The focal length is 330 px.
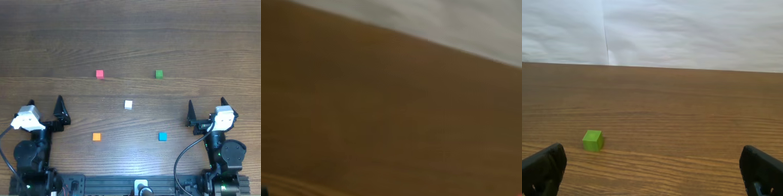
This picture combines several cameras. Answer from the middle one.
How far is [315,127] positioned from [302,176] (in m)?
0.070

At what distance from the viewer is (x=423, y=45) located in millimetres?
606

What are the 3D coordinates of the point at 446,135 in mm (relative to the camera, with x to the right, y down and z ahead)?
(69, 47, 406)

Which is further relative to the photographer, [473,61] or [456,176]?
[473,61]

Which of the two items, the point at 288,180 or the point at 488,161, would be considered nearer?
the point at 288,180

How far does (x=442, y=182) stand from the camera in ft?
1.124

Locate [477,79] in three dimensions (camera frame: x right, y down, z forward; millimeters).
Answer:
(146, -31, 546)

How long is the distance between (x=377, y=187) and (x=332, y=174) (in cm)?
4.4

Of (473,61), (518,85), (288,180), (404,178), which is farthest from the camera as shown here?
(473,61)

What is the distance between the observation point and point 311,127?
0.370 meters

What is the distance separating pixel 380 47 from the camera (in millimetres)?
558

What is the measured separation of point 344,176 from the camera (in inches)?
12.76

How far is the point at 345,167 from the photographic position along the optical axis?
332mm

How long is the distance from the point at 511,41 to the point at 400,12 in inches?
8.51

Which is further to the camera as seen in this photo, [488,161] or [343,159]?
[488,161]

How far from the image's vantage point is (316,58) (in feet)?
1.603

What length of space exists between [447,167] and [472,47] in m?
0.331

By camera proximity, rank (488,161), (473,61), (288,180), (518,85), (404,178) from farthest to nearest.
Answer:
(473,61), (518,85), (488,161), (404,178), (288,180)

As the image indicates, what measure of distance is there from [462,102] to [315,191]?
0.826 ft

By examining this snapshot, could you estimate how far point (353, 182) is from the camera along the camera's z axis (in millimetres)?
320

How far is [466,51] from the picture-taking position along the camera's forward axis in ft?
2.060

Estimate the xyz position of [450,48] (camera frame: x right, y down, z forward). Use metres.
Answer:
(0.114, -0.094, 0.621)

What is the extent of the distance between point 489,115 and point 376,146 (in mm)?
188
